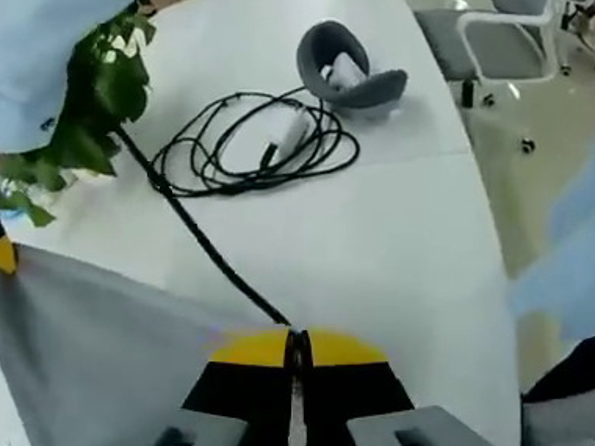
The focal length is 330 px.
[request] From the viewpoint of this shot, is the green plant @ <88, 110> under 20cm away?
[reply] No
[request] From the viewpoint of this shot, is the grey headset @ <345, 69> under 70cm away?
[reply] Yes
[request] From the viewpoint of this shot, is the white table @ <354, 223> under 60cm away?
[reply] Yes
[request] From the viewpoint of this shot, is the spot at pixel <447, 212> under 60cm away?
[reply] Yes
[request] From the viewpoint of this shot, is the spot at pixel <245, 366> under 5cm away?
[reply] No
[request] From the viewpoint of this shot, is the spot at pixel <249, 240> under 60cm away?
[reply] Yes
